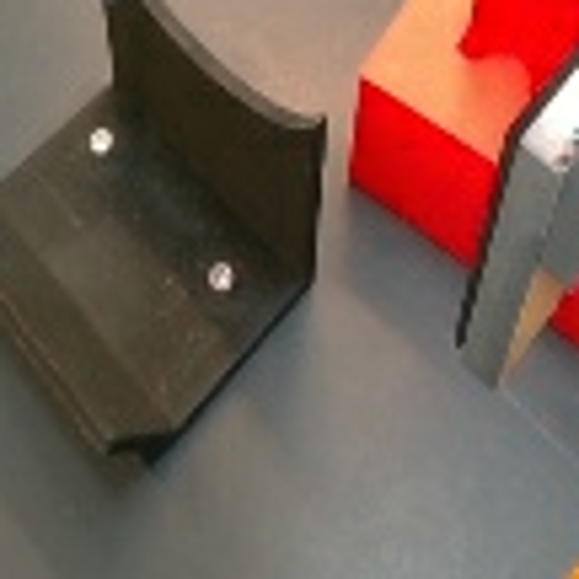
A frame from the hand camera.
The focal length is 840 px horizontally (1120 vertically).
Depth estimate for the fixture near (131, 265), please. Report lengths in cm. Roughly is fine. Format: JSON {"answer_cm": 34}
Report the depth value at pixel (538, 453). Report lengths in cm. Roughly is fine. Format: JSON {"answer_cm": 32}
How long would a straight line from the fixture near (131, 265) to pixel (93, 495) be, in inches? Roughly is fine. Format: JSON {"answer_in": 3}
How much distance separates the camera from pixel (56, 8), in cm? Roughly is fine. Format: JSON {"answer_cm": 41}
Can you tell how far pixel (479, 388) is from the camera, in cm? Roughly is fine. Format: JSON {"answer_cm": 33}
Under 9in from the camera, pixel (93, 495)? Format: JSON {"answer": false}
